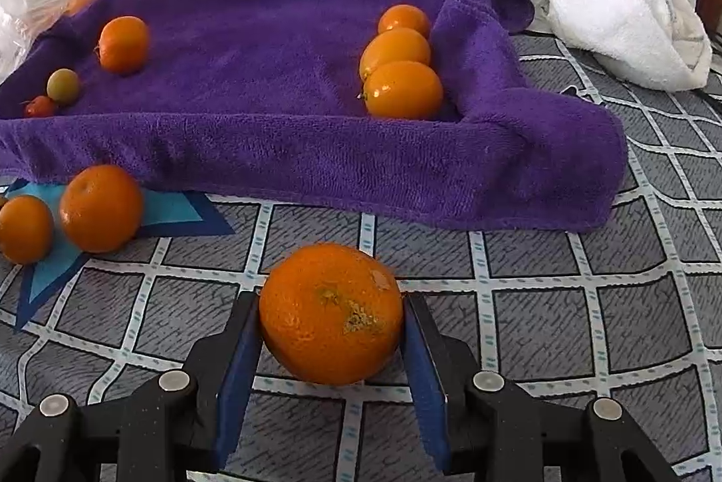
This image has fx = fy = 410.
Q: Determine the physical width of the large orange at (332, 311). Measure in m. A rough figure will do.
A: About 0.04 m.
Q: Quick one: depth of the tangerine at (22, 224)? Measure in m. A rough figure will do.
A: I'd estimate 0.15 m.
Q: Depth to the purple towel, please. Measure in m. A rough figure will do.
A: Close to 0.22 m.
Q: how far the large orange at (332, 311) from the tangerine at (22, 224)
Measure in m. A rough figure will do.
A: Roughly 0.15 m.
